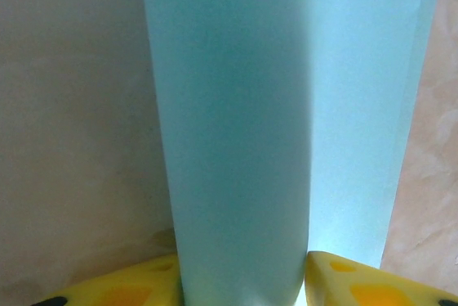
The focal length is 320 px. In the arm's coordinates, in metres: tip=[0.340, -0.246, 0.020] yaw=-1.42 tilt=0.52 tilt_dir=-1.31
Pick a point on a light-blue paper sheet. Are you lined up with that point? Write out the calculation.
Light-blue paper sheet: at (287, 51)
Spot straight below the gripper: (251, 265)
Gap right in the picture ≈ 0.007 m
Gap up in the picture ≈ 0.060 m
Picture right, in the arm's axes = (cos(yaw), sin(yaw)) = (cos(-1.42), sin(-1.42)) = (0.150, -0.989)
Picture up, in the arm's axes = (-sin(yaw), cos(yaw)) = (0.989, 0.150)
Move = gap right × picture right + gap up × picture up = 0.007 × (0.150, -0.989) + 0.060 × (0.989, 0.150) = (0.060, 0.002) m
New position = tip + move = (0.340, -0.246) + (0.060, 0.002) = (0.400, -0.244) m
Distance to move = √(0.060² + 0.002²) = 0.060 m
Lined up (within 0.02 m)? 0.060 ≥ 0.02, so no
